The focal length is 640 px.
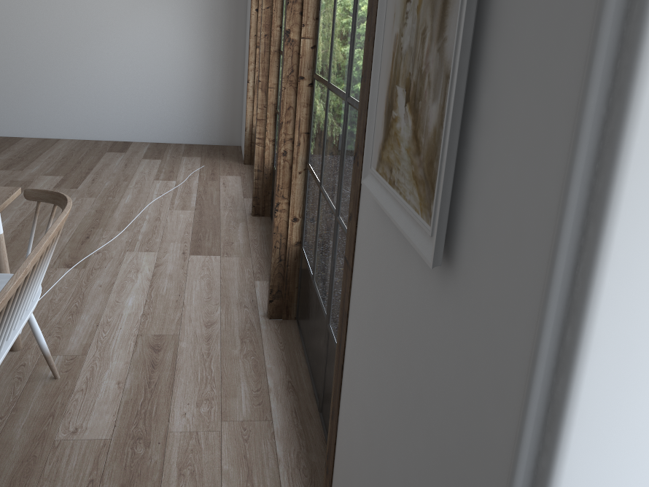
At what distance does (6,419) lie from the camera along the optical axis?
2.45 meters

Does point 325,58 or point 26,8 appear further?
point 26,8

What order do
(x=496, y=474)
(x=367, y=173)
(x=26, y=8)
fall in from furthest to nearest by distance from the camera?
(x=26, y=8) > (x=367, y=173) > (x=496, y=474)

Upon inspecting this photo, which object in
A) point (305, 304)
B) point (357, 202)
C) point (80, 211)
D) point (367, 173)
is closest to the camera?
point (367, 173)

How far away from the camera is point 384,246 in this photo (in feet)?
3.84

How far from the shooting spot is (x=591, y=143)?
535mm

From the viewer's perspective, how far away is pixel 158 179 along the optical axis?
586cm

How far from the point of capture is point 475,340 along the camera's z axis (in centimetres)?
77

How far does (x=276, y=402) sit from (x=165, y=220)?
244 centimetres

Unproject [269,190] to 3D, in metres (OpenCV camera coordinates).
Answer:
(-0.43, -0.41, 4.99)

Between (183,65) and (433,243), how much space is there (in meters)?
6.85

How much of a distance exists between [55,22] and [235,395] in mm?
5674

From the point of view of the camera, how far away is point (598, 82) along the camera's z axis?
52 centimetres

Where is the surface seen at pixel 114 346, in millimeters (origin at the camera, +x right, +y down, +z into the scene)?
(-977, 481, 3010)

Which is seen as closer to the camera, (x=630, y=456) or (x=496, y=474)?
(x=630, y=456)

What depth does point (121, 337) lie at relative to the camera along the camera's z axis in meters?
3.09

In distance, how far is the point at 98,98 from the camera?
7.12 m

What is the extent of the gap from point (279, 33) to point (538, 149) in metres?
4.25

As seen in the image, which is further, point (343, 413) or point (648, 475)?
point (343, 413)

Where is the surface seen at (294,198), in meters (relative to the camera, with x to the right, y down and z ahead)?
(-0.15, -0.22, 3.19)

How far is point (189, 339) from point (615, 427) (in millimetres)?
2700

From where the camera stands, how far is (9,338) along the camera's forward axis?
6.88 feet

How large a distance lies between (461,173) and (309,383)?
217cm
